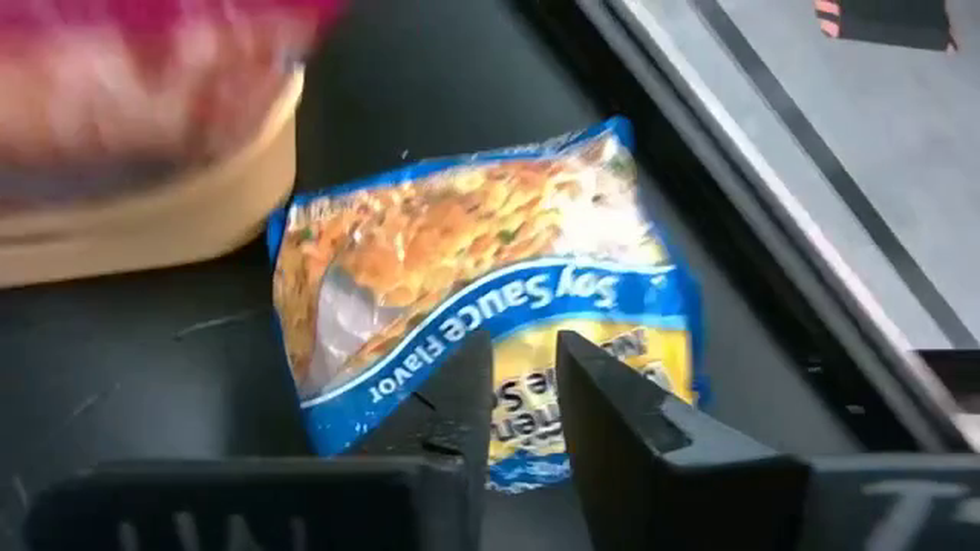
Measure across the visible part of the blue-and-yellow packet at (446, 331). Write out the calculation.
Real size ≈ 13.0 cm
Edge pixels: (293, 370), (685, 272)
Size in pixels = sqrt((685 - 293)^2 + (370 - 272)^2) = 404 px
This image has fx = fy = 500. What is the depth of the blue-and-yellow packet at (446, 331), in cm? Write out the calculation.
Depth = focal length * real size / size in pixels = 500 * 13.0 / 404 = 16.1 cm
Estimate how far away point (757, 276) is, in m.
0.204
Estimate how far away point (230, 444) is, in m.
0.156
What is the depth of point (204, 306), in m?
0.162
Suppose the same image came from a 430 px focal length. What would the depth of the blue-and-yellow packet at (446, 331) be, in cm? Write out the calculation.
Depth = focal length * real size / size in pixels = 430 * 13.0 / 404 = 13.8 cm
